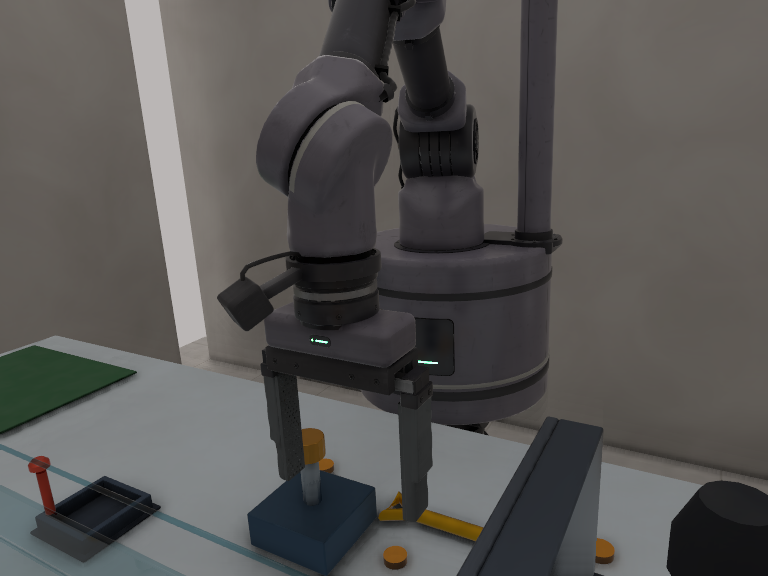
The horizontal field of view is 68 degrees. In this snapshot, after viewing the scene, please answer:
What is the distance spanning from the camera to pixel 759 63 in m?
1.571

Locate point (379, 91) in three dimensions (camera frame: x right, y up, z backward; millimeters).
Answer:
(-3, 143, -410)

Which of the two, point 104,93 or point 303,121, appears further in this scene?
point 104,93

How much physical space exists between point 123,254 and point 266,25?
3.698ft

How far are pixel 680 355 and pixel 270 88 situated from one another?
1894 millimetres

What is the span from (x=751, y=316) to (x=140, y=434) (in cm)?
174.8

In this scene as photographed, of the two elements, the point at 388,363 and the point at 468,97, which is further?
the point at 468,97

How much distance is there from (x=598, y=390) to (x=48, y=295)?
2.069 m

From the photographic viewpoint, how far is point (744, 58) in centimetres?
158.4

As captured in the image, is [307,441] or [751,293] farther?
[751,293]

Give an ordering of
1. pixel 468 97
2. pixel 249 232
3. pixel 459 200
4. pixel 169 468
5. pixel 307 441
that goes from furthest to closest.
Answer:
pixel 249 232
pixel 468 97
pixel 459 200
pixel 169 468
pixel 307 441

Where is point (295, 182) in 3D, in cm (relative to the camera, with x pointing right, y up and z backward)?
(-5.8, 6.9, -36.8)

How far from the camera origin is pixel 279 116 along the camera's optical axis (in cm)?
36.3

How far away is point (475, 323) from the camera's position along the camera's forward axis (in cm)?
83.2

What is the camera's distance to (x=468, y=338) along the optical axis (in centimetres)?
83.7

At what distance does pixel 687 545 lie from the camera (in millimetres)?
174

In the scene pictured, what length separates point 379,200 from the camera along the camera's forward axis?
7.505ft

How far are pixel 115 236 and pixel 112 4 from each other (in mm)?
917

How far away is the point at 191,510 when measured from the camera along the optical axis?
2.192 ft

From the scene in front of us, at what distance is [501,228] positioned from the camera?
104.6 centimetres

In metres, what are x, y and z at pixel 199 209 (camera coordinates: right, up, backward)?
(-0.917, 0.390, -2.812)

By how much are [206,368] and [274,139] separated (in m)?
2.776

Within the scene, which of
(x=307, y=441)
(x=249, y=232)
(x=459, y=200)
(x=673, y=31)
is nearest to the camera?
(x=307, y=441)
